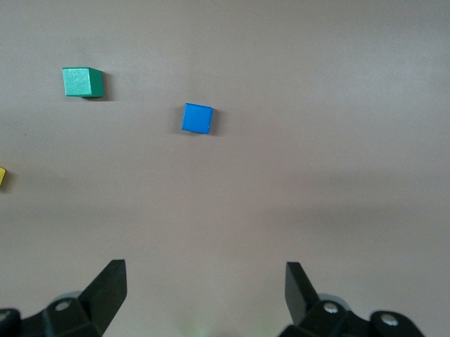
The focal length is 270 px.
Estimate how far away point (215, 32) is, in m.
0.51
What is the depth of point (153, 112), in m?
0.54
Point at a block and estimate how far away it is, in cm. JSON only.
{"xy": [83, 82], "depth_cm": 48.8}
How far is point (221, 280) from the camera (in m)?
0.62
